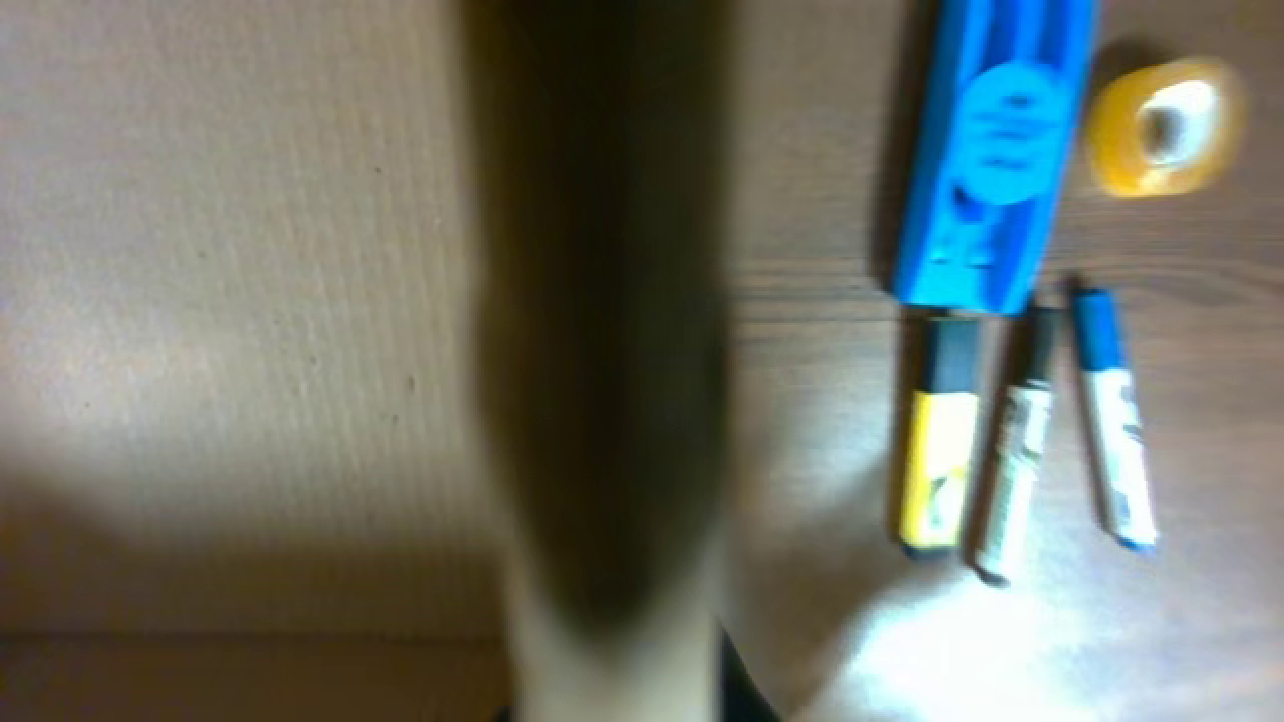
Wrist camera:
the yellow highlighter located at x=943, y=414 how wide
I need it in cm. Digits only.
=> 3
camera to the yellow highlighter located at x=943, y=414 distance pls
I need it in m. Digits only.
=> 0.29
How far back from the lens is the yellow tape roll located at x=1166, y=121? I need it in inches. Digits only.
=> 11
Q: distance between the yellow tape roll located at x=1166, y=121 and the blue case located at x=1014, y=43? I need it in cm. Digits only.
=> 9
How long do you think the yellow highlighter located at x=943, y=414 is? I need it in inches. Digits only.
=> 4
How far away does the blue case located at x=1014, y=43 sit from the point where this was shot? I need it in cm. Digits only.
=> 26
